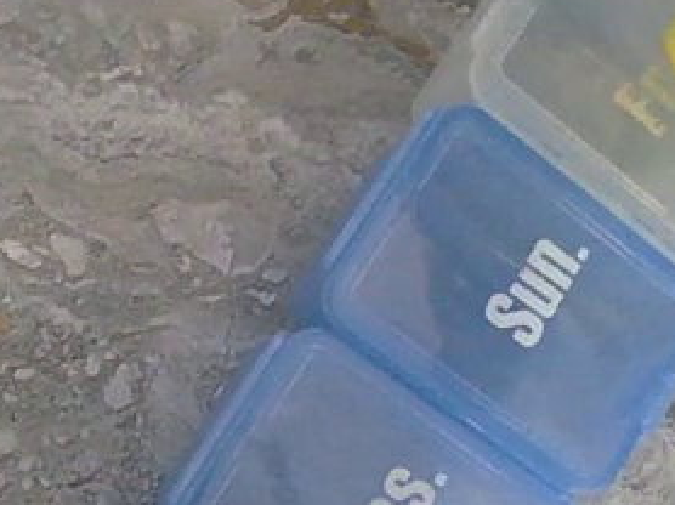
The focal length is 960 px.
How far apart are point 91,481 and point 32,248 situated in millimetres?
29

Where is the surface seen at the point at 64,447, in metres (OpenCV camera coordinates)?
(-0.032, 0.023, 0.109)

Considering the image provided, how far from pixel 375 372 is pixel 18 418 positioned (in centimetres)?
4.3

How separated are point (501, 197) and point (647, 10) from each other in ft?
0.09

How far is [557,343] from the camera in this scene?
4.10 inches

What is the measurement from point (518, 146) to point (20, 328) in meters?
0.06

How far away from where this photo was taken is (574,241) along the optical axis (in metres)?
0.11

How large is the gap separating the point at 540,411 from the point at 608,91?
3.6 centimetres

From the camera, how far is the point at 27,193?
0.365 ft

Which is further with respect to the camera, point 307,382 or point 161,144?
point 161,144

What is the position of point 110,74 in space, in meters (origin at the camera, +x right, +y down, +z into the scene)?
(-0.027, -0.021, 0.116)

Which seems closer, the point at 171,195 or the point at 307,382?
the point at 307,382

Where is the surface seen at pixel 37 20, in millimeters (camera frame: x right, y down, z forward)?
(-36, -27, 114)

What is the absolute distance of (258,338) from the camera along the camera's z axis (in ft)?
0.39

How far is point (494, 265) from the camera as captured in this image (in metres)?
0.10

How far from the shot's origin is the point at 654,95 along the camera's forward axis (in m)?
0.11

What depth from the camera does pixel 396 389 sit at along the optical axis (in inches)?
3.86

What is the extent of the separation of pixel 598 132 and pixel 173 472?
62mm

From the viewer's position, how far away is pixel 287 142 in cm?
12.2

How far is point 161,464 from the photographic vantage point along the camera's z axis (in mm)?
112
